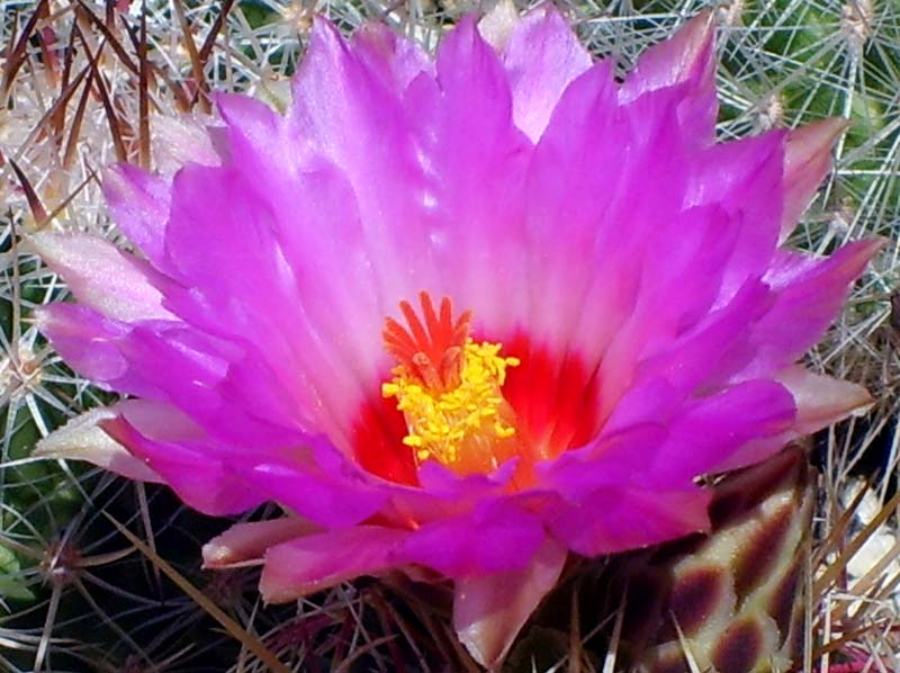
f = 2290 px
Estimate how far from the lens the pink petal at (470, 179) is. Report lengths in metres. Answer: 0.191 metres.
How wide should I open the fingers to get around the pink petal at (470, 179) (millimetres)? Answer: 8 millimetres.
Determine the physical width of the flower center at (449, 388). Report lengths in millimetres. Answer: 11 millimetres.
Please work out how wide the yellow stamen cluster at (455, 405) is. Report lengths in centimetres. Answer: 1.2 centimetres.
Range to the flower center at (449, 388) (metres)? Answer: 0.203 metres.
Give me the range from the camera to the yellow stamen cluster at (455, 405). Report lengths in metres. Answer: 0.200 metres.
